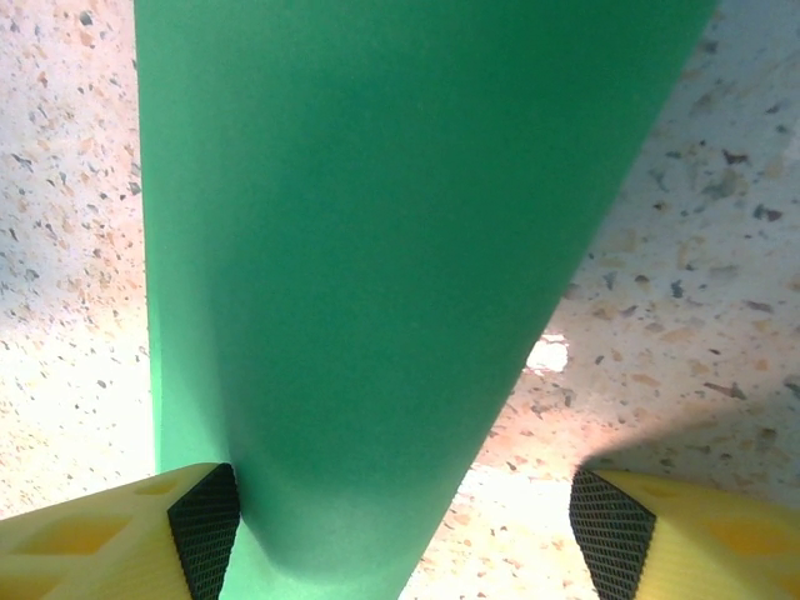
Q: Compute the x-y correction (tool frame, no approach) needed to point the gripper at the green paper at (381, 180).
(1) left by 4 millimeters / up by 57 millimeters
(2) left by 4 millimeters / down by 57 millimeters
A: 1
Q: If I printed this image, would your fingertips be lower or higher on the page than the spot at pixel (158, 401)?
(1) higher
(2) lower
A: 2
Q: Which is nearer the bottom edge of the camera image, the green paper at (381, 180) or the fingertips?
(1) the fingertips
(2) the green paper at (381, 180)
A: 1
